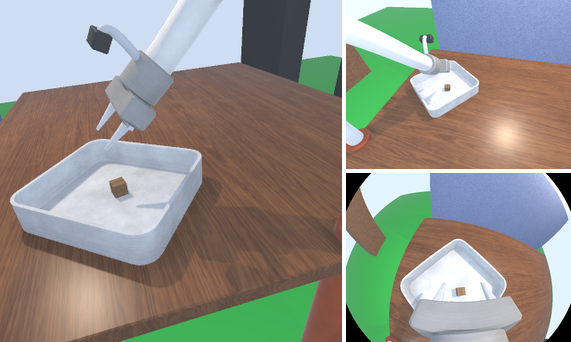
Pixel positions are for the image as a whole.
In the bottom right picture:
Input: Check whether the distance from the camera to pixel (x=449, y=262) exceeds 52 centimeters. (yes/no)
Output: no
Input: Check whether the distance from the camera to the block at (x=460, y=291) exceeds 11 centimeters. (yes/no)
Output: yes
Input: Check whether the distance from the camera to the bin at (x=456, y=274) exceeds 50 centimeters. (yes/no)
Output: no
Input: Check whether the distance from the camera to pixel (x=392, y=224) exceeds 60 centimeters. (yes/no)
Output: yes
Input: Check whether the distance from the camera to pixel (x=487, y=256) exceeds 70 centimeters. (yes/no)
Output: no
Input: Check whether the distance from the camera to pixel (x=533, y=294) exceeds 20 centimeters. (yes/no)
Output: yes
